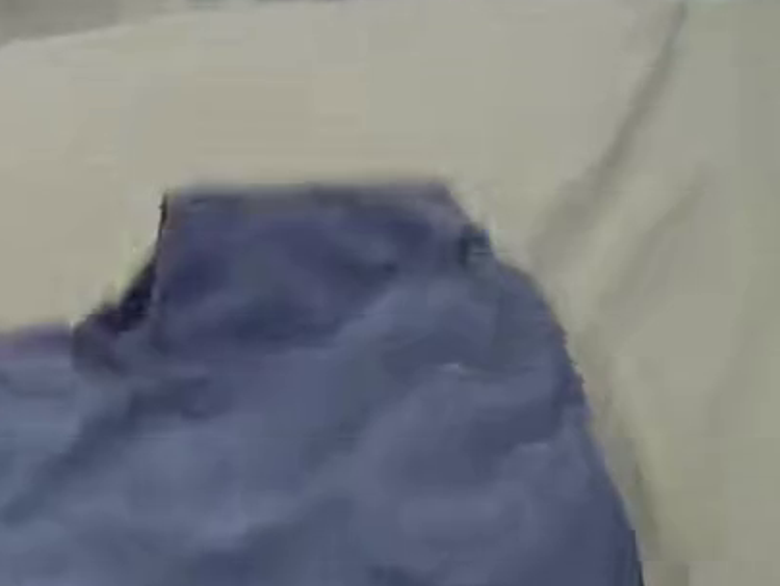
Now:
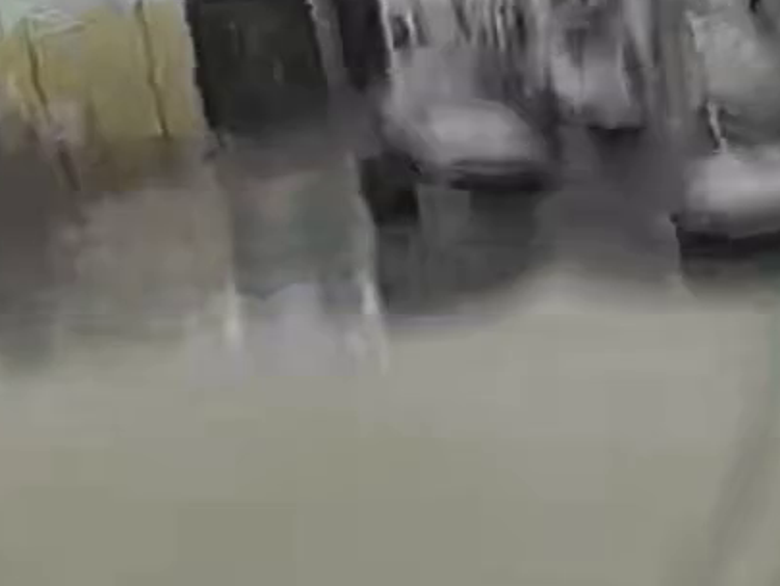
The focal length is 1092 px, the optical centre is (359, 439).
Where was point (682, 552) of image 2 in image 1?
[513, 253]
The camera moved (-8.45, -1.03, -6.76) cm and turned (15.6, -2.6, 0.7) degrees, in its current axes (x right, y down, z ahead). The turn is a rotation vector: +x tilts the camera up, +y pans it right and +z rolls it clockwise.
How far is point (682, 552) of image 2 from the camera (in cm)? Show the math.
Same point in image 1: (513, 253)
Lens distortion: too large to triangulate
Depth ≈ 61.3 cm
